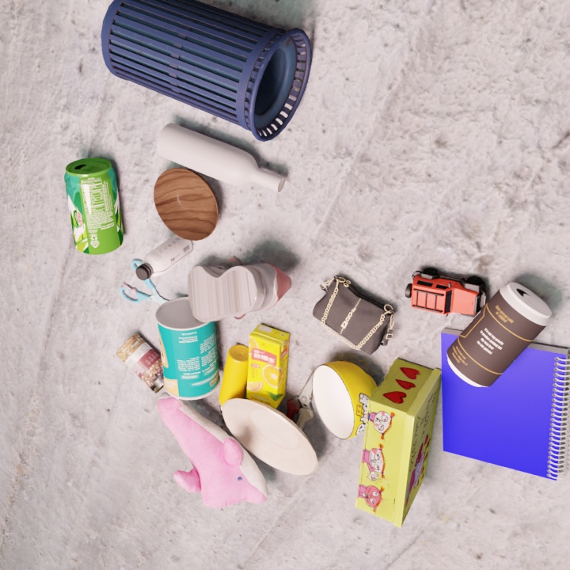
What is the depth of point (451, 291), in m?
0.93
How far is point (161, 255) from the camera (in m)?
1.13
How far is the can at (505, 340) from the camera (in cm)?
92.1
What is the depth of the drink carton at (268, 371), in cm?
119.5
